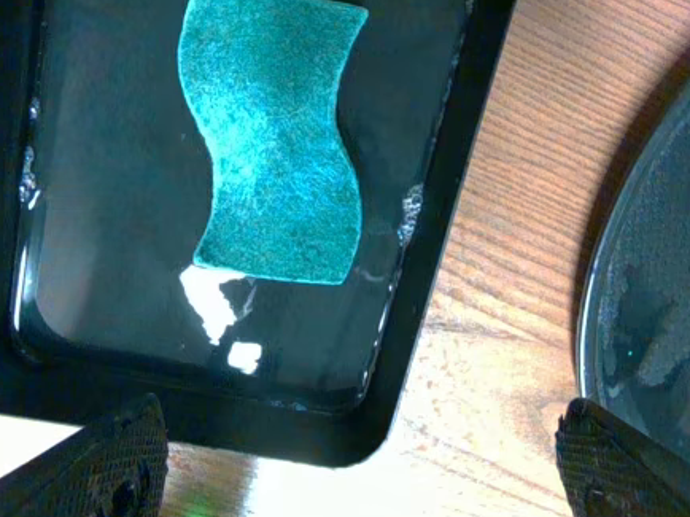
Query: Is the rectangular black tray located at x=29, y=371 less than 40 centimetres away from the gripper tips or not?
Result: yes
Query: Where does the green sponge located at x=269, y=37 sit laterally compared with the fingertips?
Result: left 3.8 centimetres
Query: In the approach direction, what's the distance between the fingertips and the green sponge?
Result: 15.5 centimetres
